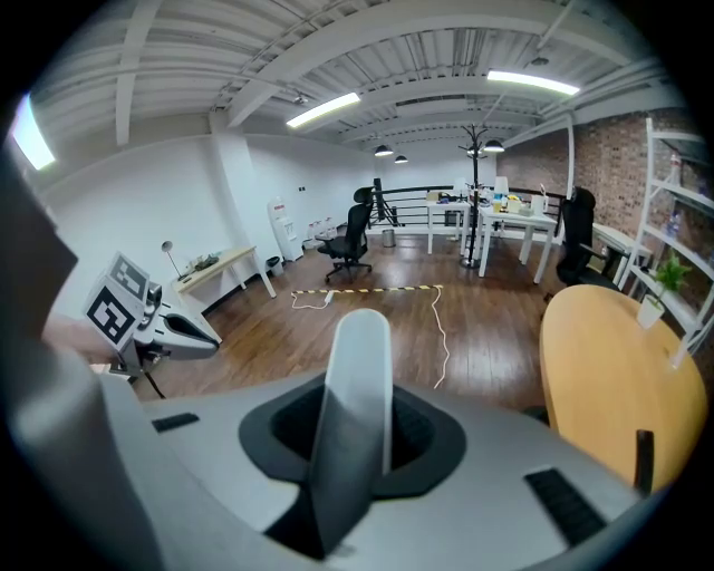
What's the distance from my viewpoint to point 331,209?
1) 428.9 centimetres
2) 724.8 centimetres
1
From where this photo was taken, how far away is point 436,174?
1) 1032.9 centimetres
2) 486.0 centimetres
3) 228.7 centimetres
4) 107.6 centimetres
2
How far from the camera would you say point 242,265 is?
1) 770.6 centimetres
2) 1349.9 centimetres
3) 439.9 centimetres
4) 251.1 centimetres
4
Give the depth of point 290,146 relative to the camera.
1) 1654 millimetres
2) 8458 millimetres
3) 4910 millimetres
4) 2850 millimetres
4
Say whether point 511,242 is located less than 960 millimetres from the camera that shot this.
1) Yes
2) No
2
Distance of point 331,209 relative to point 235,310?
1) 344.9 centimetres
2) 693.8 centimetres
1
